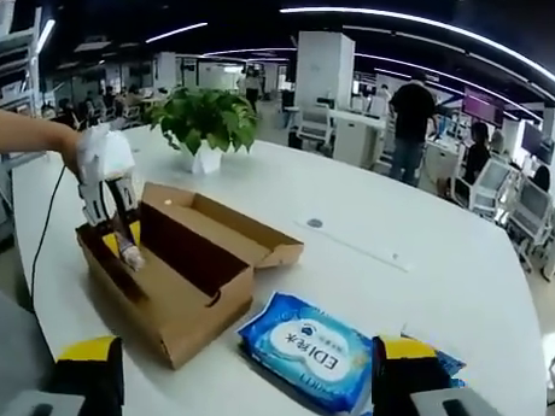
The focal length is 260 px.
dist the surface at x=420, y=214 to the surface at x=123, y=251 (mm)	826
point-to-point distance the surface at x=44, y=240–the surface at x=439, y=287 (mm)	924
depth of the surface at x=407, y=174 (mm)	2583
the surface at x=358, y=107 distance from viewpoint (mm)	5080
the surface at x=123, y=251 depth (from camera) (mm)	328
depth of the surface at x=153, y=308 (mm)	333
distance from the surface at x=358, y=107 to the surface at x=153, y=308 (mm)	5662
